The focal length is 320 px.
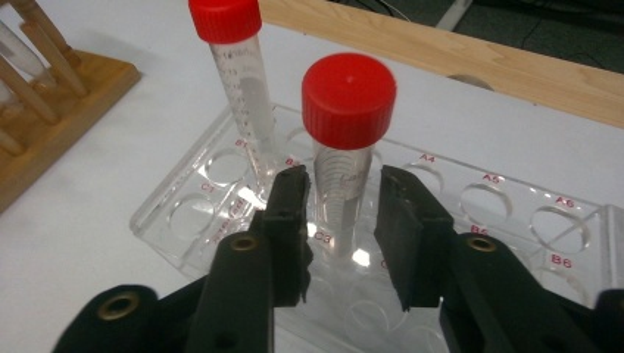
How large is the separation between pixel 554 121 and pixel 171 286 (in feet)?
0.898

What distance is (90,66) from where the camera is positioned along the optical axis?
0.262 m

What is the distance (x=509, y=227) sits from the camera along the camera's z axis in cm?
11.0

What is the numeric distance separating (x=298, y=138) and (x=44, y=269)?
0.169 m

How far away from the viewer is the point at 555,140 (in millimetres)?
217

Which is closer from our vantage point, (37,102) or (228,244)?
(228,244)

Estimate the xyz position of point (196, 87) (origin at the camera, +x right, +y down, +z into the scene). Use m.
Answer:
(-0.096, -0.074, 0.266)

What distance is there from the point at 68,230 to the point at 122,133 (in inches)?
3.14

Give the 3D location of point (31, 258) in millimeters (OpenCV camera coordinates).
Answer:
(-164, 48, 186)

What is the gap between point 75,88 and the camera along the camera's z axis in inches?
9.18

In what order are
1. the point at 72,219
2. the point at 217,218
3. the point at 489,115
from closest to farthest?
the point at 217,218 → the point at 72,219 → the point at 489,115

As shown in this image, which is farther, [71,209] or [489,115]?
[489,115]

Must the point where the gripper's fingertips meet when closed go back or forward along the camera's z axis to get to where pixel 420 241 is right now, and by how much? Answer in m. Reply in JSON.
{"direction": "back", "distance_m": 0.039}

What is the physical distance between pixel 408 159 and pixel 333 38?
0.244 meters

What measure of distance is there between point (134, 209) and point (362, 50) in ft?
0.808

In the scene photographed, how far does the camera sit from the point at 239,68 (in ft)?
0.355

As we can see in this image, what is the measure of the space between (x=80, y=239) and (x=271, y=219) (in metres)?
0.180

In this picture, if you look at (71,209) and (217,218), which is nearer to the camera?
(217,218)

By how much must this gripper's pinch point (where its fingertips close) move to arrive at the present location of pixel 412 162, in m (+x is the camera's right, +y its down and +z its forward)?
(0.031, -0.012, 0.014)

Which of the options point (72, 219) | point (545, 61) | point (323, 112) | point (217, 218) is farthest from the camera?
point (545, 61)

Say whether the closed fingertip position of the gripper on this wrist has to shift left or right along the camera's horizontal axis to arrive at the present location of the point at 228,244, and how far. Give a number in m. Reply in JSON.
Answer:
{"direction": "left", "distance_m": 0.027}

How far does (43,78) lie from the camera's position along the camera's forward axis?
246mm

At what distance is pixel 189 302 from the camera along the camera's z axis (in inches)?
2.51

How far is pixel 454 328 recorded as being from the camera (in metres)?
0.067

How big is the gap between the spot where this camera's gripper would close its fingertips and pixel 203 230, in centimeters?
5.0

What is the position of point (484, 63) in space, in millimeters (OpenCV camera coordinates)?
(161, -104, 295)

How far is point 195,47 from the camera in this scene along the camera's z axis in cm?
29.8
